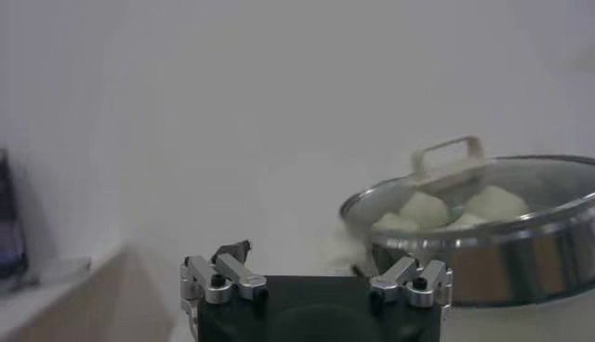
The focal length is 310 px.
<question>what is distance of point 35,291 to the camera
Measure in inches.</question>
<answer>18.5 inches</answer>
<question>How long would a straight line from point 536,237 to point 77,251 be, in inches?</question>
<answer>32.7 inches</answer>
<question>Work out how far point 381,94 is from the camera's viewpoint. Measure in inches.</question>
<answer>26.5 inches</answer>
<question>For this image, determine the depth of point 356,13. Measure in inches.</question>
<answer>26.0 inches</answer>
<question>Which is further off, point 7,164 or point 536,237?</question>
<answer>Point 7,164</answer>
